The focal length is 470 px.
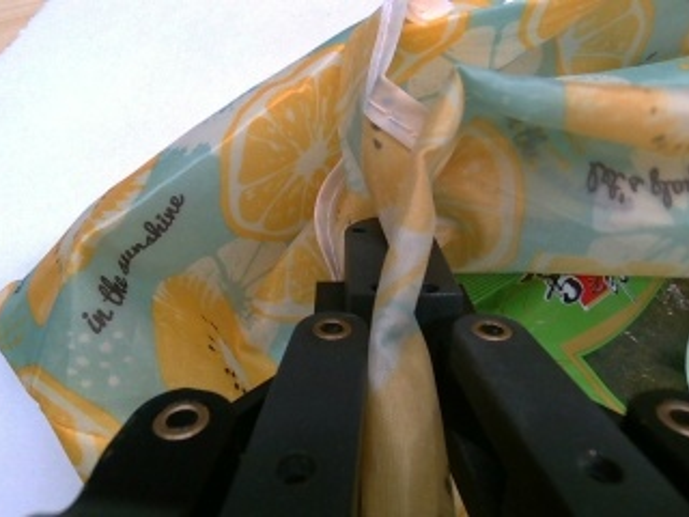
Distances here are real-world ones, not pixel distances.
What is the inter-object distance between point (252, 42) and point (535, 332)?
15.0 centimetres

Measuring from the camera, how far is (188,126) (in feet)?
0.54

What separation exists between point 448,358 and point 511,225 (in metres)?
0.04

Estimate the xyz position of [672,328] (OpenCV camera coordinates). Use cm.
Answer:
(8.2, 1.7, 11.4)

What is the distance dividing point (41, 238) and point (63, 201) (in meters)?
0.01

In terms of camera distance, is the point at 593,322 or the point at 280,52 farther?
the point at 280,52

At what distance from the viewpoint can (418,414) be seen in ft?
0.23

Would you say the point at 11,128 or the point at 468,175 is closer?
the point at 468,175

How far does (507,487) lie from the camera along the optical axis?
5.6 centimetres

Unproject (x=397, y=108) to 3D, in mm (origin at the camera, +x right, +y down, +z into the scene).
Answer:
(11, -30, 94)

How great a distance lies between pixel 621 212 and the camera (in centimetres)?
9.2

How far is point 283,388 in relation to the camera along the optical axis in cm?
6.1

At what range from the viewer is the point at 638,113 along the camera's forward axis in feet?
0.28

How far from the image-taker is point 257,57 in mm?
179

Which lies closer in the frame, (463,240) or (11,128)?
(463,240)

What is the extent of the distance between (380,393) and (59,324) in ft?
0.24

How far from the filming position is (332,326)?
7.7 cm
